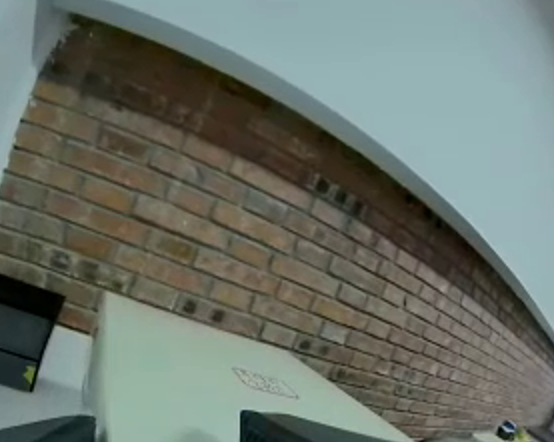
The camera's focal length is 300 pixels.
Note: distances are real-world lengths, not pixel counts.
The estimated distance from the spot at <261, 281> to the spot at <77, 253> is 54.2 centimeters.
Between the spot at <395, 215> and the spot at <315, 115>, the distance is 52.3 centimeters.
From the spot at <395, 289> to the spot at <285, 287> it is 50.9 centimeters.
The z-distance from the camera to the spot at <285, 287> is 95.7 centimeters.
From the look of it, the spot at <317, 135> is 98.9 centimeters from the camera.
